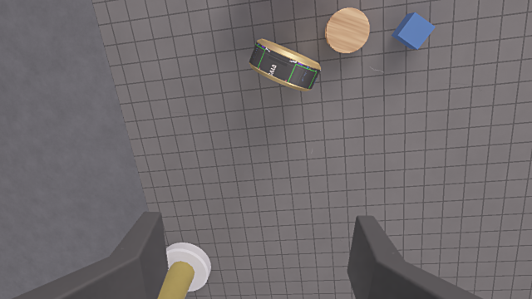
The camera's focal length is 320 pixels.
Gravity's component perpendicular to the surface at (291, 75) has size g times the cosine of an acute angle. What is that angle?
~16°.

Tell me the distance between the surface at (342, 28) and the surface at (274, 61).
~4.2 inches.

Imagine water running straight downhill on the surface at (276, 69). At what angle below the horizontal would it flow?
~8°.

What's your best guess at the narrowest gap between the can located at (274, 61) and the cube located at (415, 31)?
~3.8 inches.

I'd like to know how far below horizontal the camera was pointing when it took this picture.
~70°.

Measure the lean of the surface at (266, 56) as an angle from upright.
~57°.

